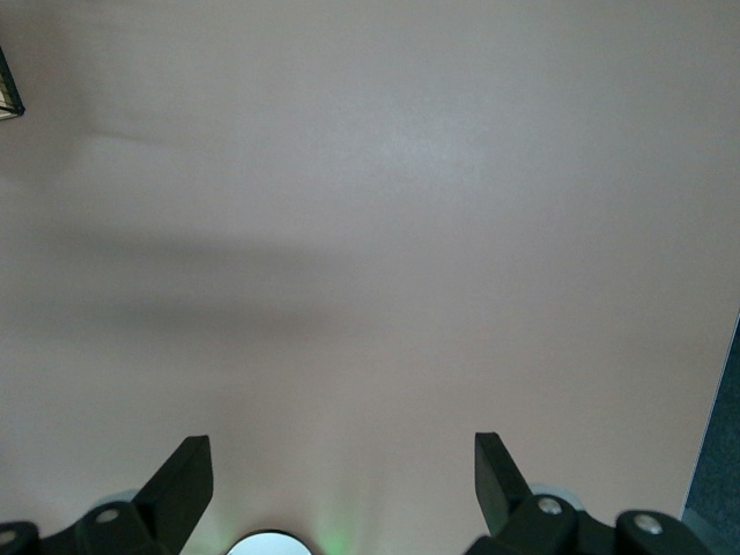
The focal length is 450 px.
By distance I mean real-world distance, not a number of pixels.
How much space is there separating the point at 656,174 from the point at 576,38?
0.216m

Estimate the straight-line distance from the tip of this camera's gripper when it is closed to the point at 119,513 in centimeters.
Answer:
7.7

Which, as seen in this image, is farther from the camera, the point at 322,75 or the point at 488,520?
the point at 322,75

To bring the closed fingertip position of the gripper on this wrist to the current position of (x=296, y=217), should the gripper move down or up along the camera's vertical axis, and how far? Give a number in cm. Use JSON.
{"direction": "up", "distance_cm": 14.2}

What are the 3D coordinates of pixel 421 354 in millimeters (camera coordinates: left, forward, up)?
(-71, 654, -109)

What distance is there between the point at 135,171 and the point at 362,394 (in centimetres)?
43.6

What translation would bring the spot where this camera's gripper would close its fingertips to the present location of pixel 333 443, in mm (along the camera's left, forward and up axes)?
(49, 511, -188)

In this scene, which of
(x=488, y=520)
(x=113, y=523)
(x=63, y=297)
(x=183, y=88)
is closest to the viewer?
(x=113, y=523)

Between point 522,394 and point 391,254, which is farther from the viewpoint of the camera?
point 522,394

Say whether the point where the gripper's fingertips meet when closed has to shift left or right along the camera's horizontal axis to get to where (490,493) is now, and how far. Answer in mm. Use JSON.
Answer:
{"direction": "right", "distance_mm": 45}

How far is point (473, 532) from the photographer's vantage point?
0.722 metres

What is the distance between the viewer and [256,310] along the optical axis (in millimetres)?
626

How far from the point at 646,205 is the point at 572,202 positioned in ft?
0.358

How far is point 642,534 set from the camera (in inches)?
3.60

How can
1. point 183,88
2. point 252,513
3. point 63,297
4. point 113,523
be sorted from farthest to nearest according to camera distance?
point 252,513, point 63,297, point 183,88, point 113,523

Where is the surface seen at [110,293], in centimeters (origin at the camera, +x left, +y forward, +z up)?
(36.0, 60.9, -1.9)

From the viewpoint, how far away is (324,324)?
25.03 inches

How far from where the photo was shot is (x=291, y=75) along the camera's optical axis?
22.33 inches

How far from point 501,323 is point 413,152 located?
0.899 ft

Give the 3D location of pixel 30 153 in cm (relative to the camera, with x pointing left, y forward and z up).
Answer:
(43.8, 56.7, 16.2)

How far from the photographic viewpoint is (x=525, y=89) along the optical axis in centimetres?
58.7

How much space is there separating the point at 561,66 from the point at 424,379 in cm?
46.8

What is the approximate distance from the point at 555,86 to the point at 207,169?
472 millimetres

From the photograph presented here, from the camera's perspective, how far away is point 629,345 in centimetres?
67.0

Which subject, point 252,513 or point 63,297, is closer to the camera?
point 63,297

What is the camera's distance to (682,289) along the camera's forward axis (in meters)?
0.657

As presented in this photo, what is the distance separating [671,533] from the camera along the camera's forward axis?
0.300 ft
